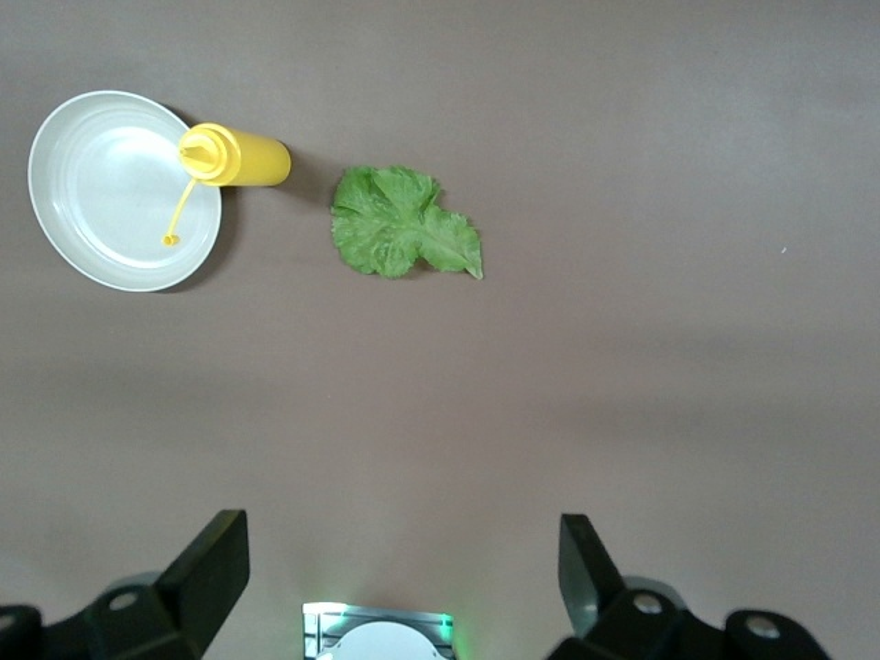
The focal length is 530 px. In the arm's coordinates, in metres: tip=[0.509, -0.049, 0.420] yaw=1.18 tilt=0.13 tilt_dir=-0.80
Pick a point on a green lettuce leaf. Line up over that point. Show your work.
Green lettuce leaf: at (389, 220)
Where the gripper would land: (449, 295)
Error right in the image ≈ -0.060 m
Error up in the image ≈ 0.080 m
Image right, in the arm's axes = (cos(yaw), sin(yaw)) = (cos(1.18), sin(1.18)) = (0.381, 0.925)
Image up, in the arm's axes = (-sin(yaw), cos(yaw)) = (-0.925, 0.381)
Move = error right × image right + error up × image up = -0.060 × (0.381, 0.925) + 0.080 × (-0.925, 0.381) = (-0.097, -0.025) m
Goal = tip + move = (0.509, -0.049) + (-0.097, -0.025) = (0.412, -0.074) m
Distance to move = √((-0.097)² + (-0.025)²) = 0.100 m
Lined up before the move (within 0.02 m)? 0.100 ≥ 0.02, so no
